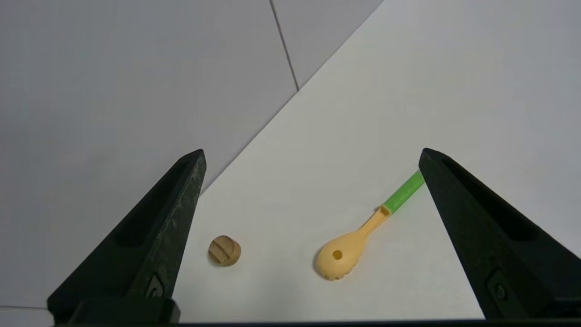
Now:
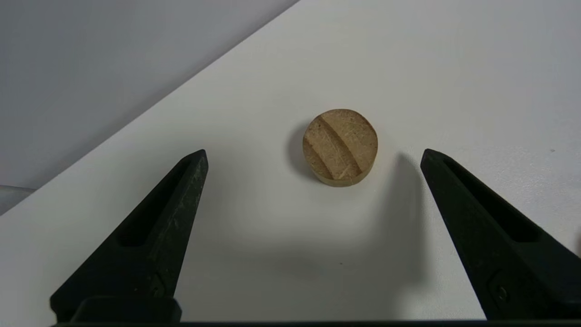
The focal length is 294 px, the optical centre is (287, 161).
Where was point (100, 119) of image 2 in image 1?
hidden
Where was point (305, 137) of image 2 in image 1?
[210, 249]
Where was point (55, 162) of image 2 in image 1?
hidden
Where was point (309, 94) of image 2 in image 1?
[215, 230]
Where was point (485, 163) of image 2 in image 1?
[283, 241]
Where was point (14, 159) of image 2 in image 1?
hidden
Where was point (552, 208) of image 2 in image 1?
[307, 252]
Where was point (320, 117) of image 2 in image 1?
[214, 240]
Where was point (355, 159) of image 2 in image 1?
[228, 253]
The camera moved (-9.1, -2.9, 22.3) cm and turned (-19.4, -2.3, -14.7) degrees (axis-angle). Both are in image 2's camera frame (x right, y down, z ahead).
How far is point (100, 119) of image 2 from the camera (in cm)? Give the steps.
Same point in image 1: hidden, so can't triangulate
Depth ≈ 17.1 cm
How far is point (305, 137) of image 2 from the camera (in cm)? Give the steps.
Same point in image 1: (210, 249)
Lens distortion: small
With the camera's turn undone = (210, 249) rotated by (19.4, 2.3, 14.7) degrees = (218, 128)
Disparity in x = 218 - 305 = -87 px
Pixels from centre = 218 - 287 = -69 px
Depth = (focal length · move right - pixels from centre · move ahead) / disparity = (294 · (-9.1) - (-69) · 22.3) / (-87) = (-2675.4 - (-1538.7)) / (-87) = -1136.7 / (-87) = 13.1 cm
